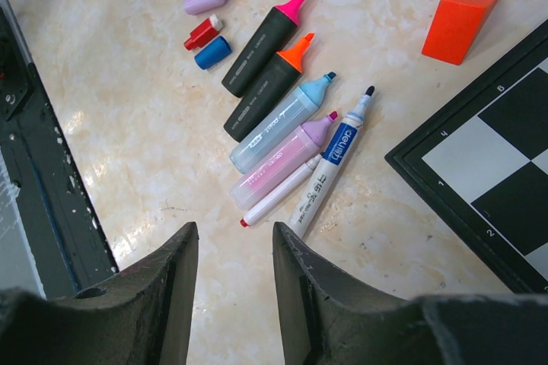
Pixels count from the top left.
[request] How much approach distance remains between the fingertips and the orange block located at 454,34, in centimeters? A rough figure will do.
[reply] The orange block located at 454,34 is 12 cm ahead.
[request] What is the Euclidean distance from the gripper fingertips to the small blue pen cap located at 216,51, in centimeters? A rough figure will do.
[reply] The small blue pen cap located at 216,51 is 20 cm away.
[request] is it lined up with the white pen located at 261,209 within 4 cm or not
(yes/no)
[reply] No.
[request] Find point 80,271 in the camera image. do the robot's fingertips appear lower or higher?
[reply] The robot's fingertips are higher in the camera image.
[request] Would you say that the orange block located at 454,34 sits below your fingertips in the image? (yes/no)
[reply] No.
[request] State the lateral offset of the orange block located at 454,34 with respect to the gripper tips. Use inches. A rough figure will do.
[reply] Best guess: 5 in to the right.
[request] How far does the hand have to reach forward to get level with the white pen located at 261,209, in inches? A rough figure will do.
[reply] Roughly 3 in ahead of the tips.
